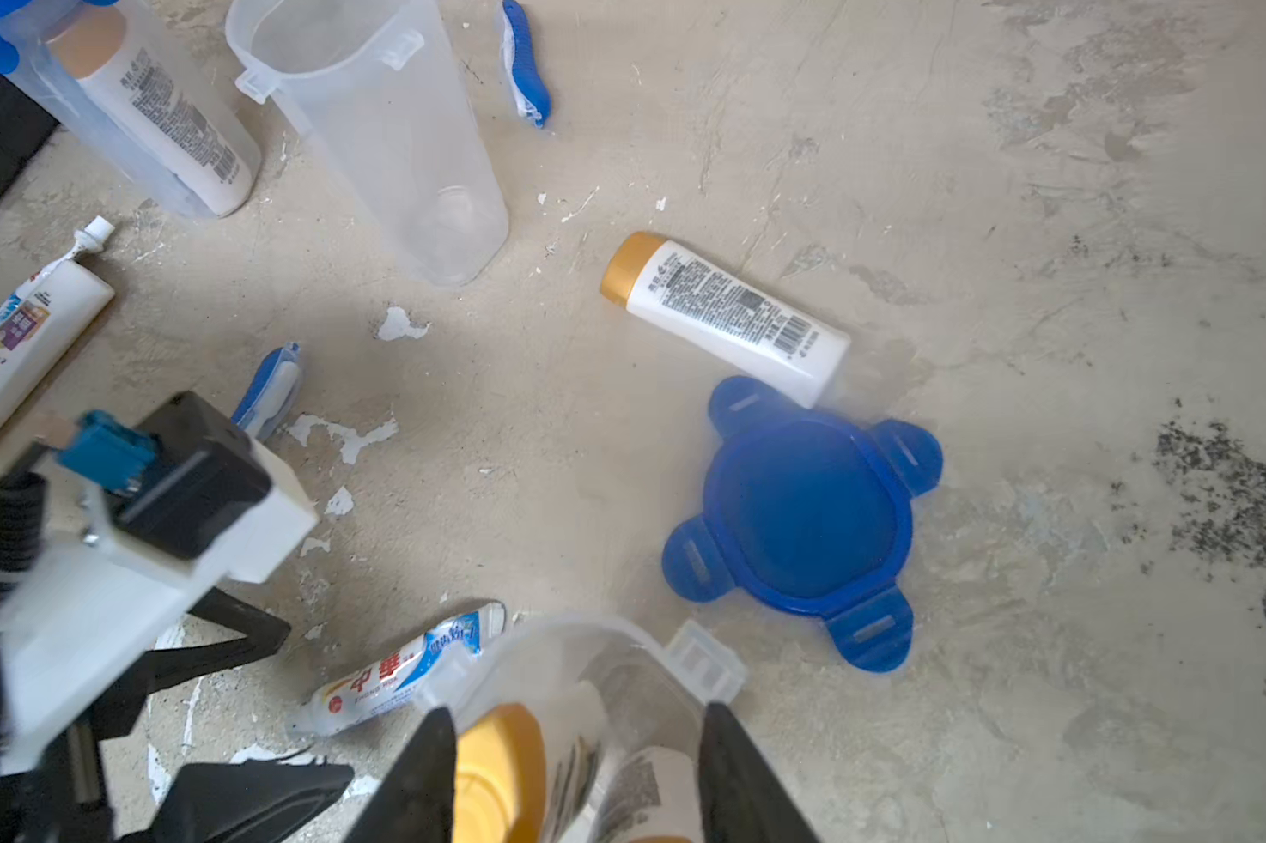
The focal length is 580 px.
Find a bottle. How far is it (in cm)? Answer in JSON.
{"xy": [497, 777], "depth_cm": 10.5}
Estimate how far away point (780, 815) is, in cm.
7.0
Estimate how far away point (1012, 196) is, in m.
0.299
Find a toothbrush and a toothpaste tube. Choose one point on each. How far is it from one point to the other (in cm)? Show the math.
Toothbrush: pixel (532, 97), depth ≈ 35.9 cm
Toothpaste tube: pixel (365, 694), depth ≈ 24.6 cm
Difference in the image plane ≈ 30.0 cm
Depth difference = 35.9 - 24.6 = 11.3 cm
Total distance = √(difference in the image plane² + depth difference²) = √(30.0² + 11.3²) = 32.1 cm
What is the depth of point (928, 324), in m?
0.282
